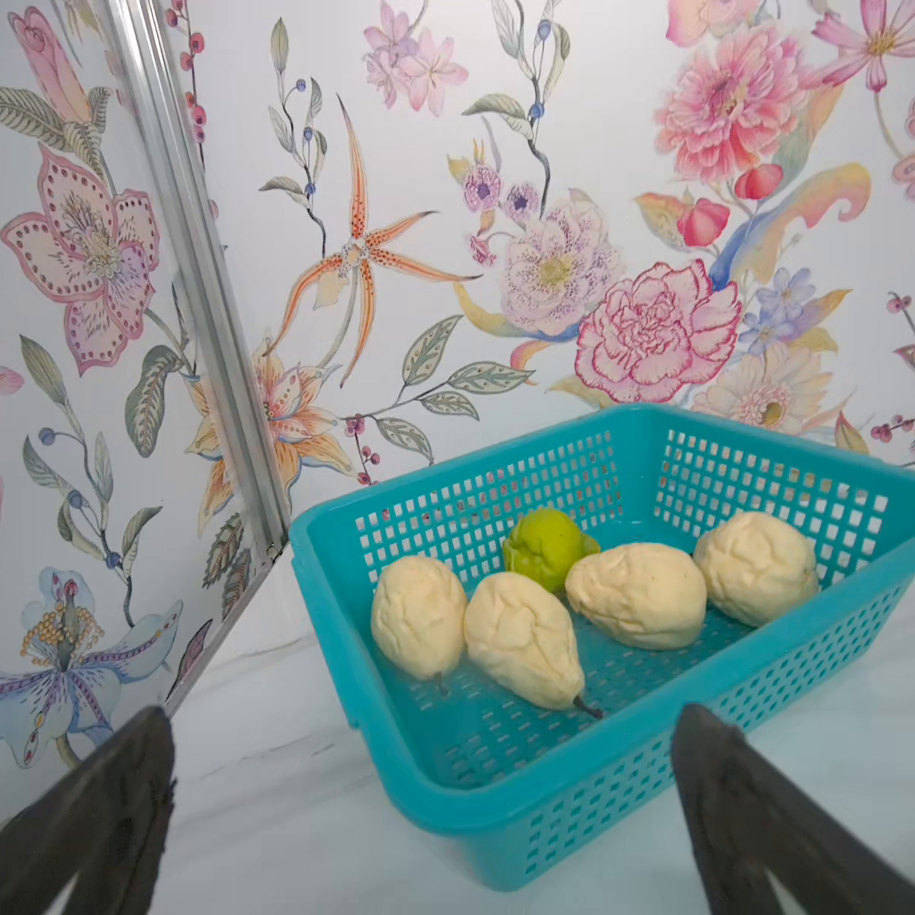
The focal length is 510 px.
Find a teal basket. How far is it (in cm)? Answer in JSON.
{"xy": [557, 786], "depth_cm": 17.2}
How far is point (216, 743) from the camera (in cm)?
33.2
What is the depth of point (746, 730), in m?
0.279
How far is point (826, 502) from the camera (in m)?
0.347
